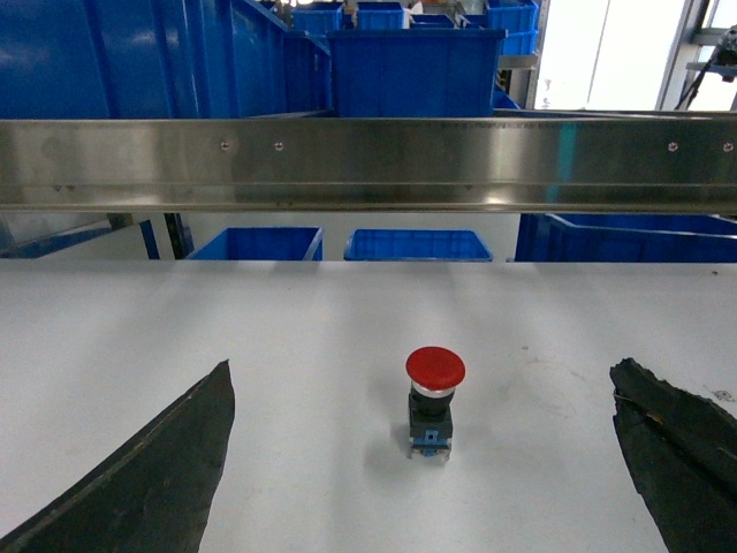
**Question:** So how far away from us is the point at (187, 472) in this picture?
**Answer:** 8.3 centimetres

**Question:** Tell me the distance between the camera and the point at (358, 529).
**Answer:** 28.3 centimetres

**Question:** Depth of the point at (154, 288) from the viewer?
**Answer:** 53.6 centimetres

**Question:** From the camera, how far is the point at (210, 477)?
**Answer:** 9.0 centimetres

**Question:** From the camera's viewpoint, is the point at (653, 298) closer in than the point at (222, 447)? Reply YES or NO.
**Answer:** NO

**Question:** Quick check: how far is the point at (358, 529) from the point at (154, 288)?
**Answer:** 38.1 centimetres

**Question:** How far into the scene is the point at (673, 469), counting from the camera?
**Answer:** 8.1 centimetres

